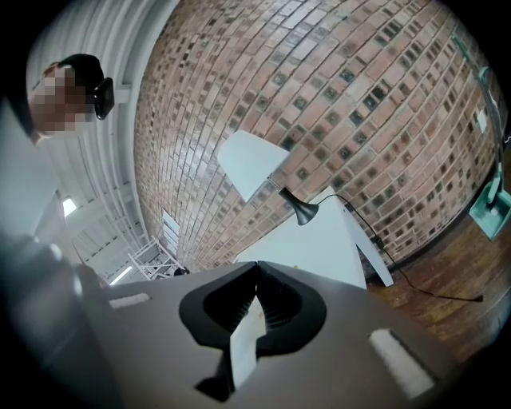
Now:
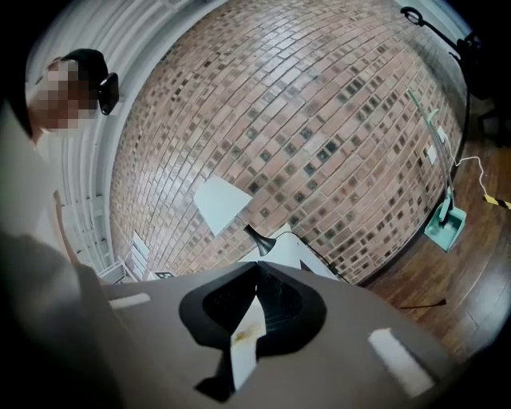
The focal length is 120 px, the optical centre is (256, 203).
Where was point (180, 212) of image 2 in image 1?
[205, 182]
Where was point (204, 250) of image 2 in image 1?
[234, 221]
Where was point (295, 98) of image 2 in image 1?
[326, 39]
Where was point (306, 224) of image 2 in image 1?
[352, 188]
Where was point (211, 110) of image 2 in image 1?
[226, 64]
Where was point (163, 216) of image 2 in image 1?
[188, 190]
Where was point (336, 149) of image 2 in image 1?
[384, 96]
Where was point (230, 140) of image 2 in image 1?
[254, 91]
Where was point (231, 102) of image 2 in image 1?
[248, 51]
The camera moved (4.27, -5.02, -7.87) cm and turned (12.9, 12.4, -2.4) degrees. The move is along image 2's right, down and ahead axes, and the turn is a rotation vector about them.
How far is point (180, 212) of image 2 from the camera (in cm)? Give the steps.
Same point in image 1: (205, 182)
Lens distortion: too large to triangulate
Depth by eye ~ 70.9 cm
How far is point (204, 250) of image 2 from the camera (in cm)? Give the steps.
Same point in image 1: (234, 221)
Lens distortion: small
Without the rotation = (234, 221) rotated by (-12.9, -12.4, 2.4) degrees = (202, 251)
Parallax in x = 202 - 204 = -2 px, too small to triangulate
Depth by eye ~ 73.9 cm
